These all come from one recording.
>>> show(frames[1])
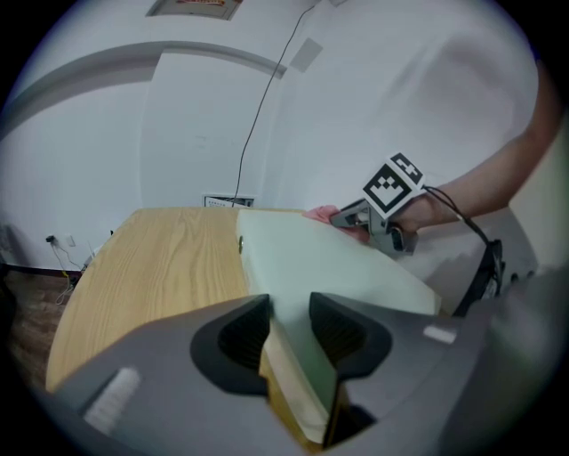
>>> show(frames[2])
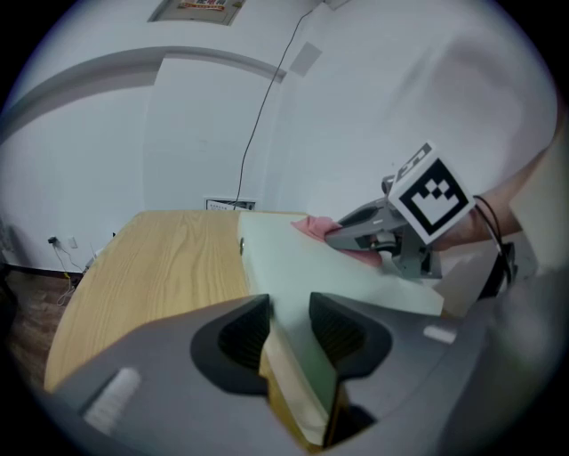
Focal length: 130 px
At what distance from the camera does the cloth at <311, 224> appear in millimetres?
~230 mm
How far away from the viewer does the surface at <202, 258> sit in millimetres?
~201 mm
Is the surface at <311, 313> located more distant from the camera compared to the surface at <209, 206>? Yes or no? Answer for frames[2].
No
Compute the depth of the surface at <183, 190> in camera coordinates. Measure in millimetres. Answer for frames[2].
~586 mm
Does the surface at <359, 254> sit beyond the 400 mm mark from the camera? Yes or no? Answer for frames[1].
No
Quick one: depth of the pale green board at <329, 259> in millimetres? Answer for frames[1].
~150 mm
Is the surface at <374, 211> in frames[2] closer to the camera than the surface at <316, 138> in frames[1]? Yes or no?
Yes
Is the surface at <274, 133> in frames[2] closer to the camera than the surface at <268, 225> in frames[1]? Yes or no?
No
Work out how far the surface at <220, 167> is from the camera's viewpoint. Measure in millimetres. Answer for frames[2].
~627 mm
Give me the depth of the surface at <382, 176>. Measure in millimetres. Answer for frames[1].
~154 mm
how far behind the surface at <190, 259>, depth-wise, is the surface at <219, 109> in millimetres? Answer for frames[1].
~296 mm
